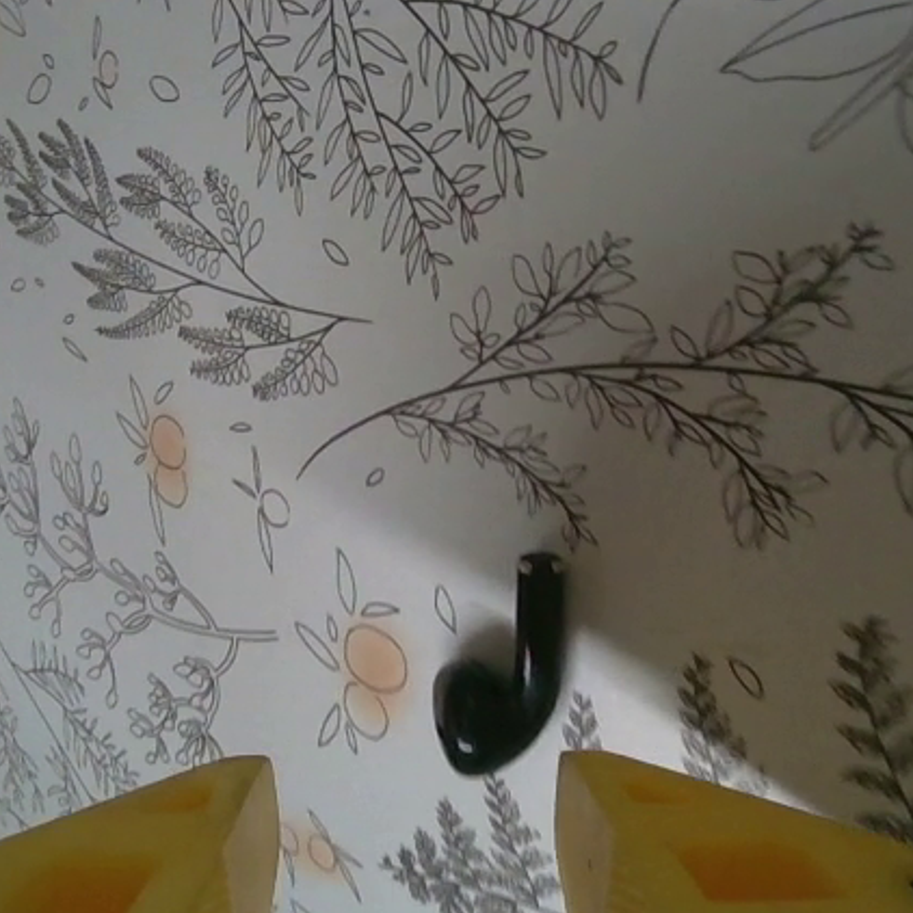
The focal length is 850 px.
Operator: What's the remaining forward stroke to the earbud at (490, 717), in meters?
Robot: 0.02
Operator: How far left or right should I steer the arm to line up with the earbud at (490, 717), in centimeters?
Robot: right: 1
